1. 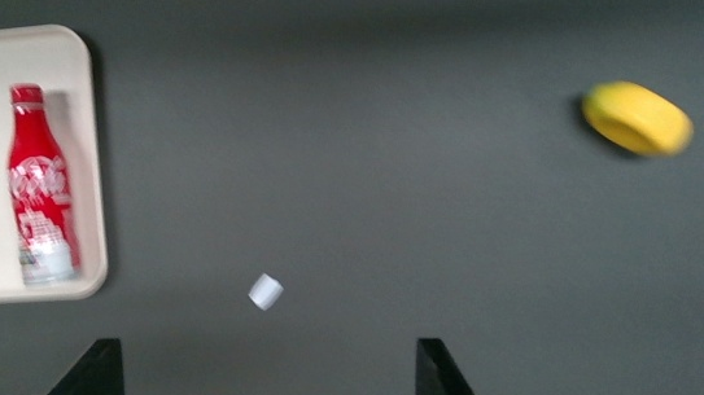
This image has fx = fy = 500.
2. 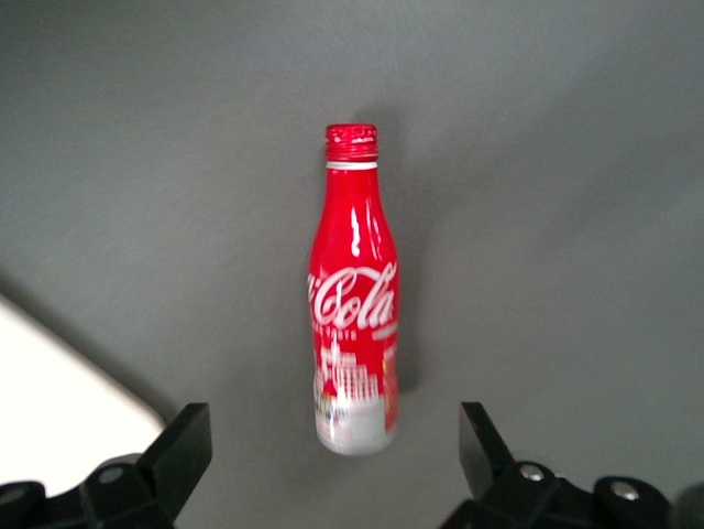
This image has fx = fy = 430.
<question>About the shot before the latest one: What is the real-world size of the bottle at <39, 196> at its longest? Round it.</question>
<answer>8 inches.</answer>
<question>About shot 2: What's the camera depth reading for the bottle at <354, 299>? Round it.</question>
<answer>8 inches.</answer>
